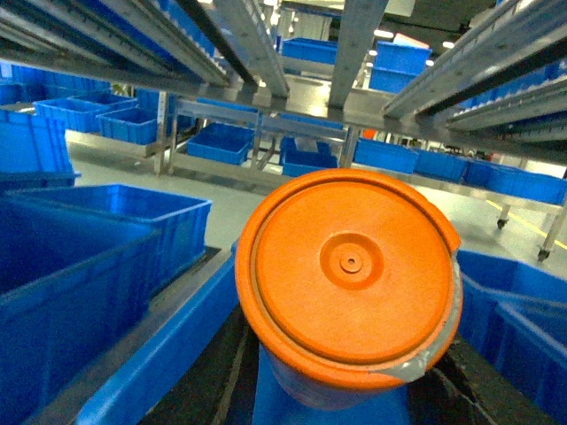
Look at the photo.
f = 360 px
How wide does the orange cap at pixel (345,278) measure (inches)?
Approximately 1.6 in.

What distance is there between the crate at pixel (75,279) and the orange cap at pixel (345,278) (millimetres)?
Approximately 451 mm.

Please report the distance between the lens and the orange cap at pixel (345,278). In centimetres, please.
Approximately 6.6 cm.

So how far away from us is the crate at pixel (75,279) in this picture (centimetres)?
Approximately 42.4 cm.

